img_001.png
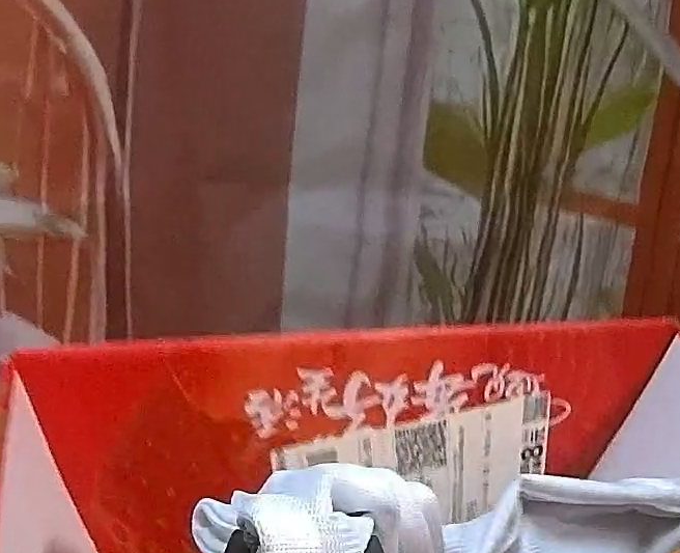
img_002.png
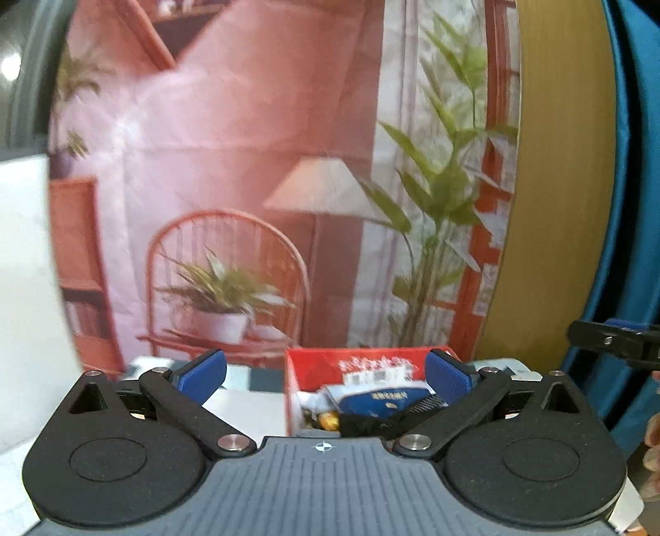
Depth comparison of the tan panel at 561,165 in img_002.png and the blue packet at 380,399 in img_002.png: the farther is the tan panel.
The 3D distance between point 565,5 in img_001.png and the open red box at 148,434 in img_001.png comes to 0.395 m.
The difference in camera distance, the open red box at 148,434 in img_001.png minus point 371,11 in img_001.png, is -0.187 m.
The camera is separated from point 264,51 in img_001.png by 0.463 m.
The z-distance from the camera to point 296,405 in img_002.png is 0.417 m.
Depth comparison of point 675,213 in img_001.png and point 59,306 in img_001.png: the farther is point 675,213 in img_001.png.
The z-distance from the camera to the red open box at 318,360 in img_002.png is 0.493 m.
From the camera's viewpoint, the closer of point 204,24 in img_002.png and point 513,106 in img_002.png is point 204,24 in img_002.png.
